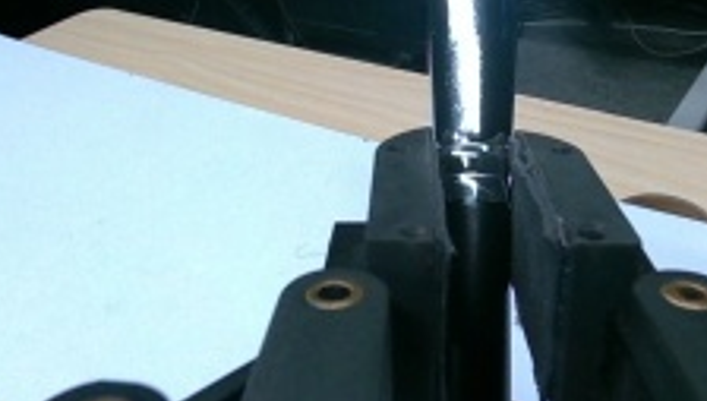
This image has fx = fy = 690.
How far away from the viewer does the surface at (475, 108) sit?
Around 3.5 in
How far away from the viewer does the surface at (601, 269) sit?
Around 2.8 in
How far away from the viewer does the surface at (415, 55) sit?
Around 66.1 in
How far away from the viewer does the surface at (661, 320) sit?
Around 2.5 in
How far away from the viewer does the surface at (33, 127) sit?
Around 17.0 in
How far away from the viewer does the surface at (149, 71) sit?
Around 20.5 in
